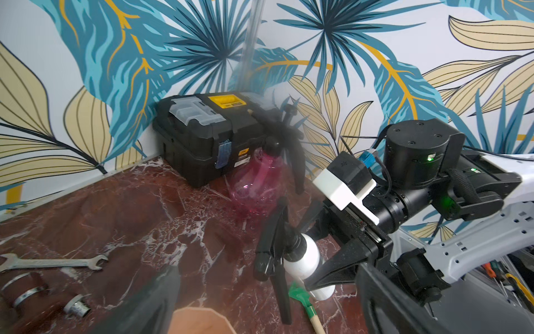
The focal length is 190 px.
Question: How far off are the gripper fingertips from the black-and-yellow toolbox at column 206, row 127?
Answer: About 41.6 cm straight-line.

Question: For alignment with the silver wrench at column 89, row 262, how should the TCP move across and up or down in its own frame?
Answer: To line the gripper up with the silver wrench at column 89, row 262 in its own frame, it should move 31.7 cm to the left and 20.8 cm down.

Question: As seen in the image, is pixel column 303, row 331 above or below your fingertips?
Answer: Pixel column 303, row 331 appears below the fingertips in the image.

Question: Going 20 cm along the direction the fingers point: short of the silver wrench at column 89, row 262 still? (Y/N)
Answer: N

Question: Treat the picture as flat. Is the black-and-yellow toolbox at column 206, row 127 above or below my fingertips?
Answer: In the picture, the black-and-yellow toolbox at column 206, row 127 is above the fingertips.

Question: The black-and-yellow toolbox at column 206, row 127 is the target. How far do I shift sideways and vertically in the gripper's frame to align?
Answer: Move 14.7 cm to the left and 3.9 cm down.

